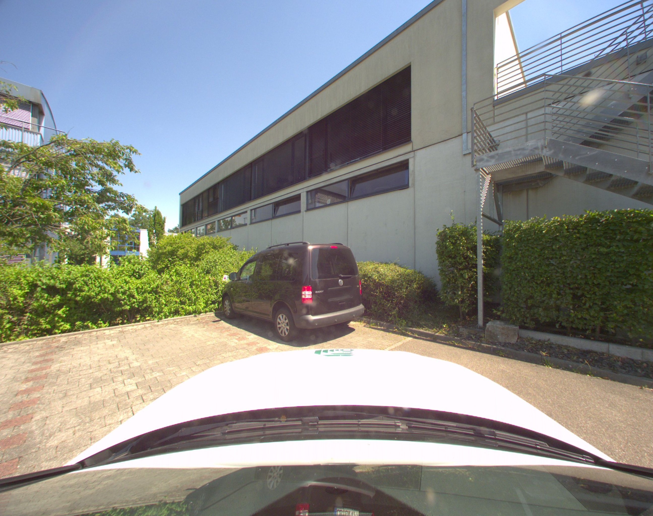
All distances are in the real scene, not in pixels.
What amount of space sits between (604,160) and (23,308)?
34.4 feet

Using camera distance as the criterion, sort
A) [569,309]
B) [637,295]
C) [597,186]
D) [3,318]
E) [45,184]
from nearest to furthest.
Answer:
[637,295] < [569,309] < [597,186] < [3,318] < [45,184]

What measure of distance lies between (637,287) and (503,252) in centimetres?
155

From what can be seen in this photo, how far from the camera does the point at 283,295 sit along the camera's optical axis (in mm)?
4693

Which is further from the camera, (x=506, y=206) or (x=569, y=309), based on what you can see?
(x=506, y=206)

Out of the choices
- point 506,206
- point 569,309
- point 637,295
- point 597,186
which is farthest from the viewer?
point 506,206

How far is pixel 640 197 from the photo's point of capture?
3920 millimetres

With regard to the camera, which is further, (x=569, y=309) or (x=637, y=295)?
(x=569, y=309)

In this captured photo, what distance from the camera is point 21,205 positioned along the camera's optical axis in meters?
6.75

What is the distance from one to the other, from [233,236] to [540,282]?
17.3 m

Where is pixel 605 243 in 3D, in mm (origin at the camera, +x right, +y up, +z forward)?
(3858, 181, 3441)

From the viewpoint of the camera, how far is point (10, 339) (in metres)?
4.78

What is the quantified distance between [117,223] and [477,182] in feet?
34.1

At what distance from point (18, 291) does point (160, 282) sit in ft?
7.56

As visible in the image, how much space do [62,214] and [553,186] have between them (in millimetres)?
13278

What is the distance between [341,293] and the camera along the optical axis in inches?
191

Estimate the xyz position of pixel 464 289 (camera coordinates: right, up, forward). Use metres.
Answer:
(2.74, -0.66, 5.01)

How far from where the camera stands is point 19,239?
22.7 ft

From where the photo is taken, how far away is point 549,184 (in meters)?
5.62

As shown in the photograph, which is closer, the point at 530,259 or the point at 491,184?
the point at 530,259

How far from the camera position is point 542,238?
3.92 m

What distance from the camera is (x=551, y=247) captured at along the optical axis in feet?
12.5

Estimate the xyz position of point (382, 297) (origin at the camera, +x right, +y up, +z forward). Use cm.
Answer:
(122, -97, 586)
